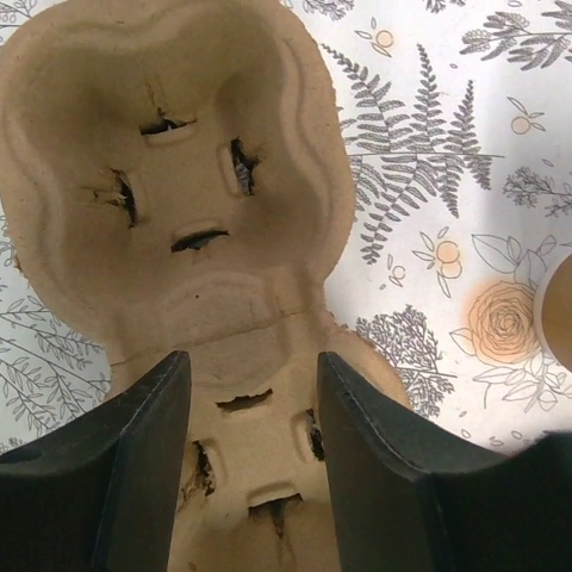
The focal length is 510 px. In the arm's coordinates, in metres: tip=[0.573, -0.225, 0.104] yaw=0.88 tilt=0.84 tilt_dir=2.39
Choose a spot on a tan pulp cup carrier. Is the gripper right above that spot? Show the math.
Tan pulp cup carrier: pixel (157, 116)
Where the gripper would land: (254, 351)
Gap right in the image ≈ -0.032 m
Gap up in the image ≈ 0.080 m
Image right, in the arm's axes = (cos(yaw), sin(yaw)) = (cos(0.88), sin(0.88)) = (0.637, 0.771)
Image up, in the arm's axes = (-sin(yaw), cos(yaw)) = (-0.771, 0.637)
Move = gap right × image right + gap up × image up = -0.032 × (0.637, 0.771) + 0.080 × (-0.771, 0.637) = (-0.082, 0.026) m
Goal = tip + move = (0.573, -0.225) + (-0.082, 0.026) = (0.491, -0.199) m
Length of the move = √((-0.082)² + 0.026²) = 0.086 m
Lined up (within 0.02 m)? 0.086 ≥ 0.02, so no
